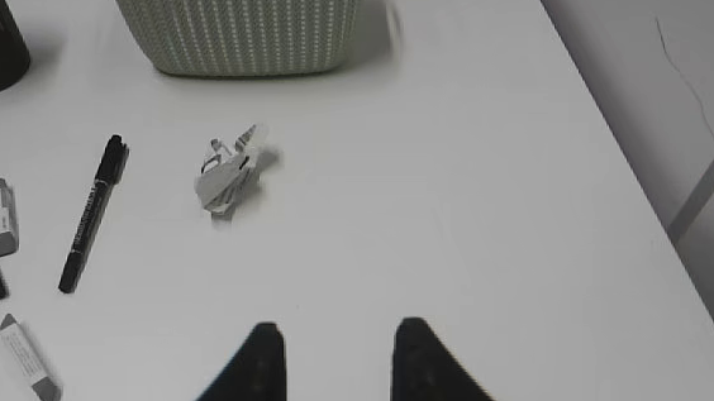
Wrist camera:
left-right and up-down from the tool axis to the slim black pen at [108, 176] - 16 cm left, then 7 cm down
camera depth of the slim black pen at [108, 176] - 44 cm
